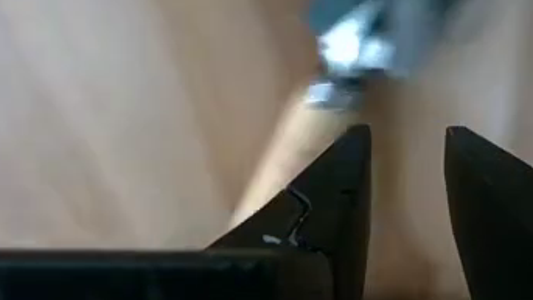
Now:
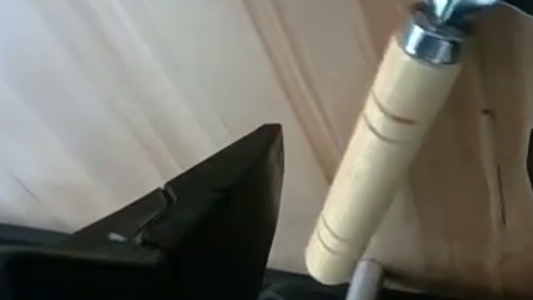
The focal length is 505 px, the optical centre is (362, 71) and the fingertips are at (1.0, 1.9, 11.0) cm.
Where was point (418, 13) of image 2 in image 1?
[318, 72]
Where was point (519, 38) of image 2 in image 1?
[394, 97]
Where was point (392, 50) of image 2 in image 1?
[300, 99]
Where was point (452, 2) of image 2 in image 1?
[352, 64]
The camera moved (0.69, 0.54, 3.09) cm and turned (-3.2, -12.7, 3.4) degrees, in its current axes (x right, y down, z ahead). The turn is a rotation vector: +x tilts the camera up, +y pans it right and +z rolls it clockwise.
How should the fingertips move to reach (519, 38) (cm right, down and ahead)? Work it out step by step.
In image 1: (394, 97)
Lens distortion: small
Corrected for the turn = (394, 97) rotated by (3.2, 12.7, -3.4) degrees = (510, 64)
Parallax in y = 64 - 38 = 26 px
Pixels from centre = 64 - 71 = -7 px
Depth = (focal length * move down - pixels from centre * move ahead) / parallax = (505 * 0.54 - (-7) * 3.09) / 26 = (272.7 - (-21.63)) / 26 = 294.33 / 26 = 11.3 cm
Right of the camera = (x - centre x) * depth / focal length = (519 - 362) * 11.3 / 505 = 3.5 cm
Down from the camera = (y - centre y) * depth / focal length = (38 - 71) * 11.3 / 505 = -0.7 cm
Offset = (right, down, depth) - fingertips = (3.5, -0.7, 11.3) - (1.0, 1.9, 11.0) = (2.5, -2.6, 0.3) cm
Would closing now pinch that exact spot? no
